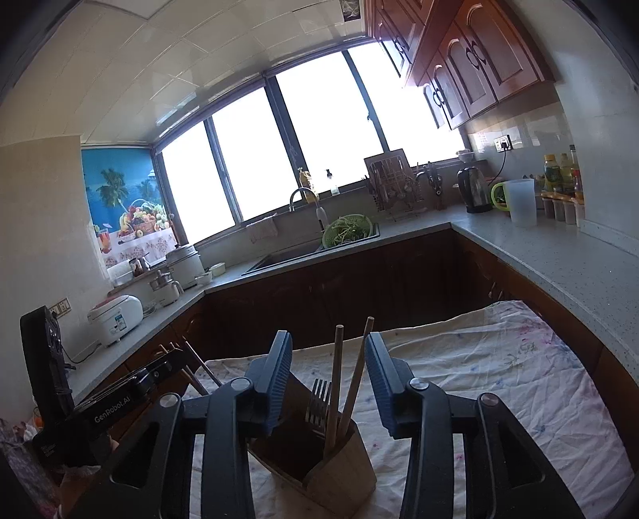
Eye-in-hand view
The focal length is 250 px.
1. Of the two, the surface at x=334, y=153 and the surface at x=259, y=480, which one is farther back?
The surface at x=334, y=153.
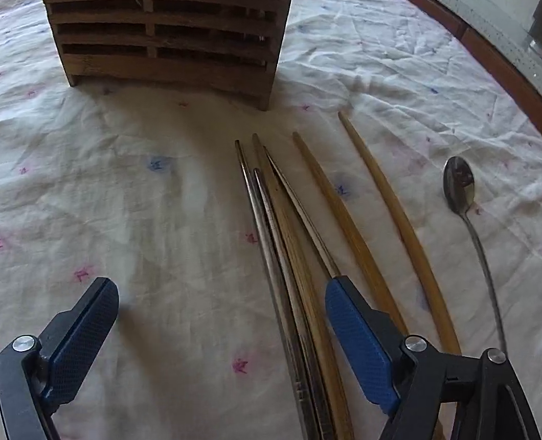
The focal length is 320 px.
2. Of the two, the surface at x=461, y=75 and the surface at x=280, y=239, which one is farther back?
The surface at x=461, y=75.
